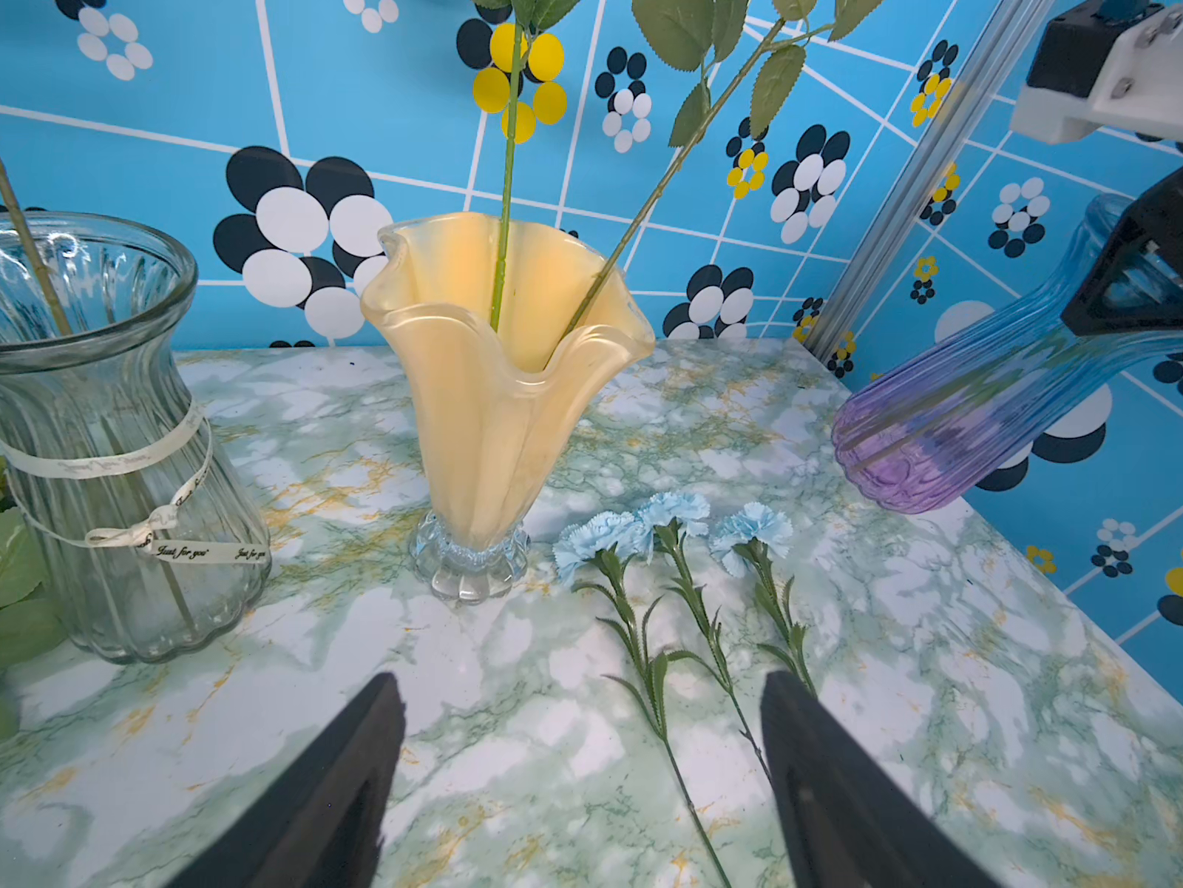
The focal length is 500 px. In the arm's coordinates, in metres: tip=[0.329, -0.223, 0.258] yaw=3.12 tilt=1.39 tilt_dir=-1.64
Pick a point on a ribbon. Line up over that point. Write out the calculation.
Ribbon: pixel (77, 467)
Spot straight below the gripper: below the image
Gap right in the image ~ -0.189 m
Gap up in the image ~ 0.108 m
Image right, in the arm's axes = (cos(yaw), sin(yaw)) = (cos(3.12), sin(3.12)) = (-1.000, 0.022)
Image up, in the arm's axes = (-sin(yaw), cos(yaw)) = (-0.022, -1.000)
Move = gap right * image right + gap up * image up = -0.189 * (-1.000, 0.022) + 0.108 * (-0.022, -1.000) = (0.187, -0.112) m
Target = tip + move = (0.329, -0.223) + (0.187, -0.112) = (0.516, -0.335) m
Distance to move = sqrt(0.187**2 + (-0.112)**2) = 0.218 m
Lined up already (within 0.02 m)? 0.218 >= 0.02, so no
